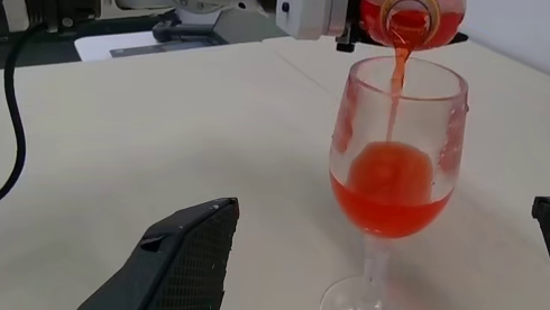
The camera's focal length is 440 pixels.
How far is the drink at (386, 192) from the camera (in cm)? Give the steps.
Physical span ≈ 5.3 cm
Edges: (352, 219), (429, 160)
Span in pixels = sqrt((429 - 352)^2 + (219 - 160)^2) = 97 px
Distance = focal length * physical span / span in pixels = 440 * 5.3 / 97 = 24.0 cm
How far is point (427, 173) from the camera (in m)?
0.23
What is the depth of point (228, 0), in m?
0.30
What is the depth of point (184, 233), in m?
0.08
